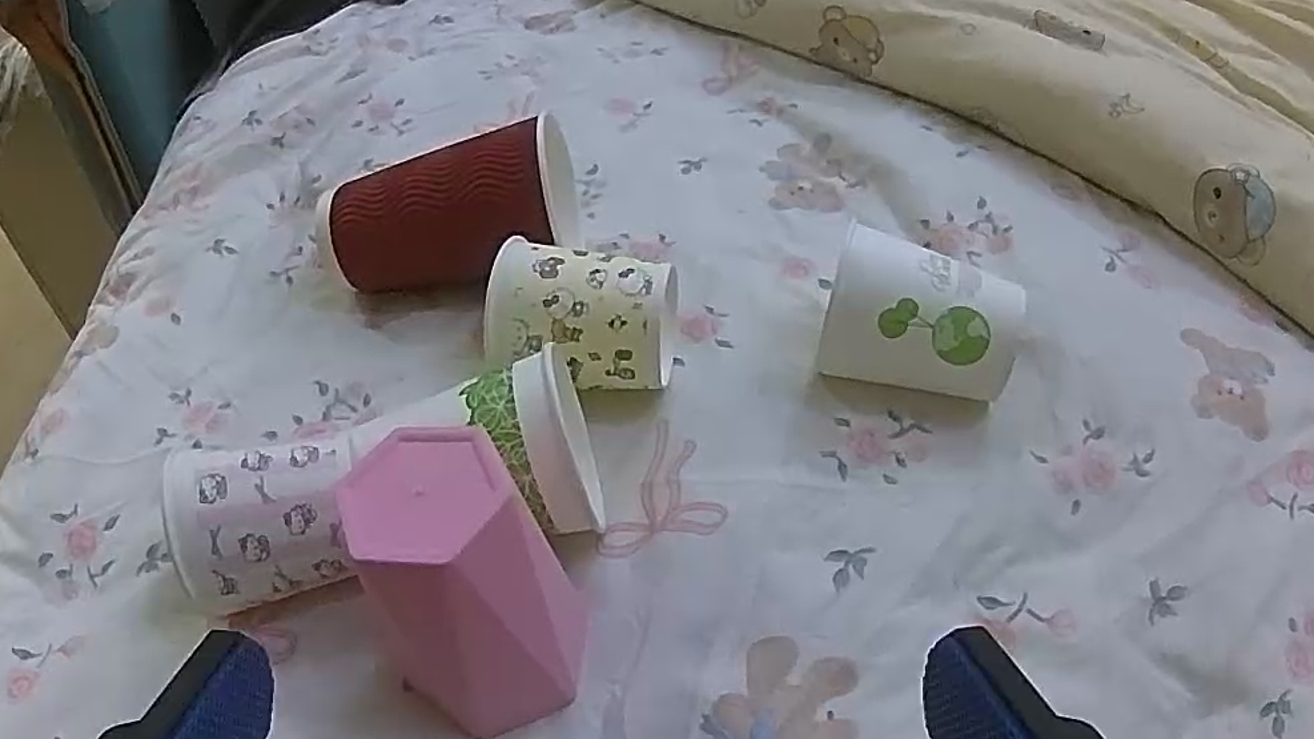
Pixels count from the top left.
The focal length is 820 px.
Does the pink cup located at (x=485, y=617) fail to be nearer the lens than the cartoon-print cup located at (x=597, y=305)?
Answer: no
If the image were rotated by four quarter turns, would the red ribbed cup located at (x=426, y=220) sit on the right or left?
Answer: left
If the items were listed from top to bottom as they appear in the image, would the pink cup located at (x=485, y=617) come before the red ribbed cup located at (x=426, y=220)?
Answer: no
